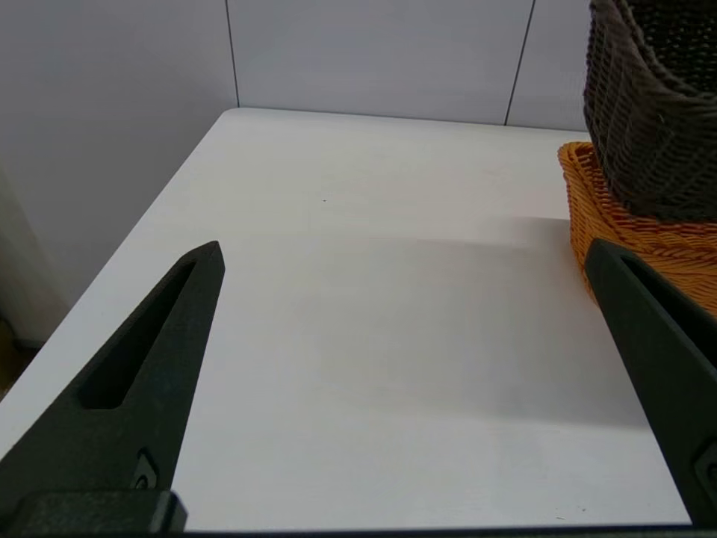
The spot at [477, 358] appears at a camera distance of 359 mm.
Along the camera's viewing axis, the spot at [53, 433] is 71 mm out.
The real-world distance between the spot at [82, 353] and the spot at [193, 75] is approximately 488 mm.
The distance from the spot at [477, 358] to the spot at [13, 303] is 1165 mm.
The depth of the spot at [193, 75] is 696 mm.
